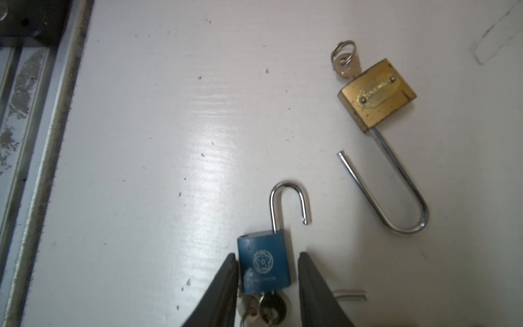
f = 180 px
Input: Between the brass lock at [376, 94] and the blue lock at [265, 263], which object is the closer one to the gripper's fingertips?
Output: The blue lock.
Input: Which way, left or right, should the key at [344, 60] be dragged across the image to reach the blue lock at [265, 263]?
Output: Left.
Input: Does the gripper overshoot the key at [344, 60] with its fingertips when it advances 2 cm in its pointing direction?
Output: No.
